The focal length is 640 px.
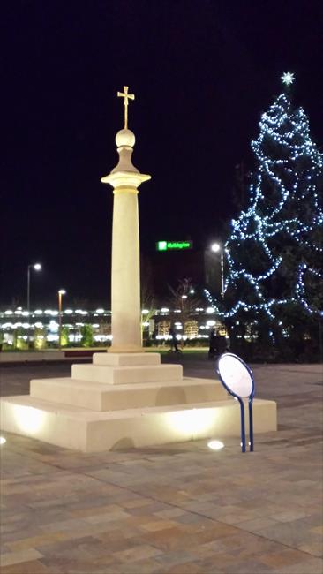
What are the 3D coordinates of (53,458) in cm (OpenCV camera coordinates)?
(-144, 229, 858)

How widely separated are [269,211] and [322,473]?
76.7 feet

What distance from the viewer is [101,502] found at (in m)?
6.38

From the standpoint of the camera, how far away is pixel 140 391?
1042cm

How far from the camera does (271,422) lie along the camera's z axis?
1091 cm

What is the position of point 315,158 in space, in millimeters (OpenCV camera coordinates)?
(7168, -5977, 29984)

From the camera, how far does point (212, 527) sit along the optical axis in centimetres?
555

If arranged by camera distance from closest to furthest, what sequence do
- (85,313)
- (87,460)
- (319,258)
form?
(87,460) < (319,258) < (85,313)

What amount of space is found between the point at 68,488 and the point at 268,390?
38.5 feet

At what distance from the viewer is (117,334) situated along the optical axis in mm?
11781

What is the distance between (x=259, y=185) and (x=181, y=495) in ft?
82.9

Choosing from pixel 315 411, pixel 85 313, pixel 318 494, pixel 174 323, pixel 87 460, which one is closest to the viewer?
pixel 318 494

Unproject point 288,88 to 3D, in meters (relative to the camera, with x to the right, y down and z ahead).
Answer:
(5.97, -9.34, 30.36)

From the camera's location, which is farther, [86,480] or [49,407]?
[49,407]

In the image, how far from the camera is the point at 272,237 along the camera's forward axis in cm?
2970

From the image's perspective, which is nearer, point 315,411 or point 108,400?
point 108,400

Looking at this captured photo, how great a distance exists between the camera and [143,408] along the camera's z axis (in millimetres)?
10336

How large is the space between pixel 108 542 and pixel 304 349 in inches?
1065

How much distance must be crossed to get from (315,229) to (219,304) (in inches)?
225

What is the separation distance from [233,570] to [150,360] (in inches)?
280

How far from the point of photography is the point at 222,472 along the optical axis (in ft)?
25.1

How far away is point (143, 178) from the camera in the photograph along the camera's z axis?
39.8ft

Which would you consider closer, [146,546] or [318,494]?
[146,546]
